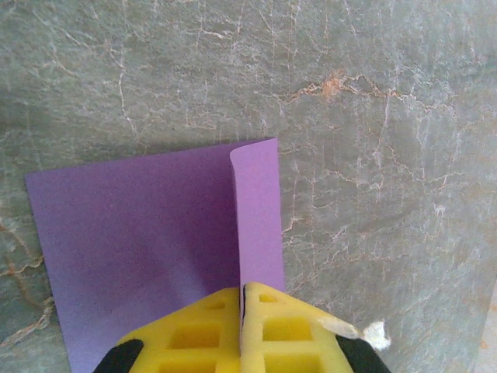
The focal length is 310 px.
left or right from the gripper to the purple paper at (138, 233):
left
gripper advance to level with the purple paper (m):
0.015
Image-frame vertical shift to point the fingers at the purple paper:
up
